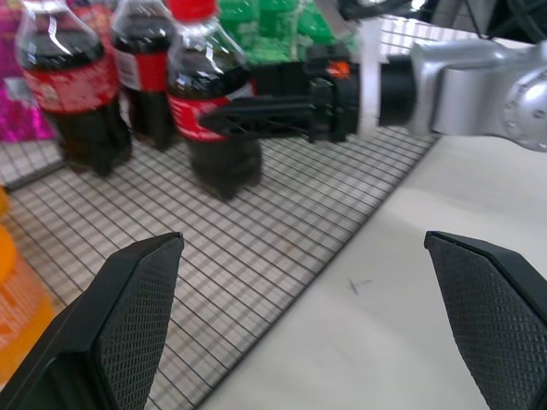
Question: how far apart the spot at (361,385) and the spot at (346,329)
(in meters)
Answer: 0.034m.

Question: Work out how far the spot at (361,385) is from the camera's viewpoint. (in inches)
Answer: 7.9in.

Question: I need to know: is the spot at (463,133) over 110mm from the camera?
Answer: Yep.

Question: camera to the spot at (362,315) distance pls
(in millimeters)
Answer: 232mm.

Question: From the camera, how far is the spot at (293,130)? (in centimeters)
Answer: 24.3cm.

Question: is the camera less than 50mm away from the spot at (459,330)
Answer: Nope.

